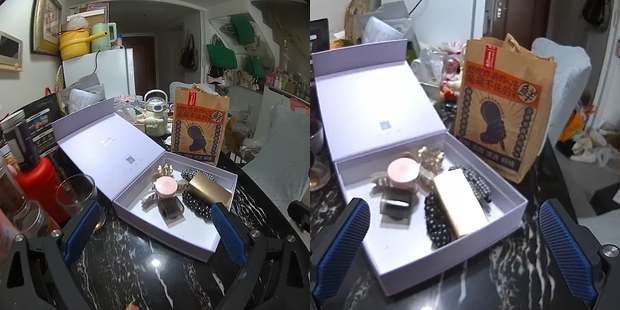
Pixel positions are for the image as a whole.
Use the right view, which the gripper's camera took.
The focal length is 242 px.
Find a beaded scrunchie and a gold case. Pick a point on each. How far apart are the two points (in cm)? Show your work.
Beaded scrunchie: at (437, 228), depth ≈ 31.3 cm
Gold case: at (460, 204), depth ≈ 31.4 cm
Difference across the image ≈ 4.7 cm
Depth difference = 31.4 − 31.3 = 0.1 cm
Distance = √(difference across the image² + depth difference²) = √(4.7² + 0.1²) = 4.7 cm
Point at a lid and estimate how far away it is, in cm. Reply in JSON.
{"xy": [378, 104], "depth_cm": 46.2}
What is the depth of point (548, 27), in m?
3.52
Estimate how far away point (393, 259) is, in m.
0.29
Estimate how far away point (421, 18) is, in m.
1.06
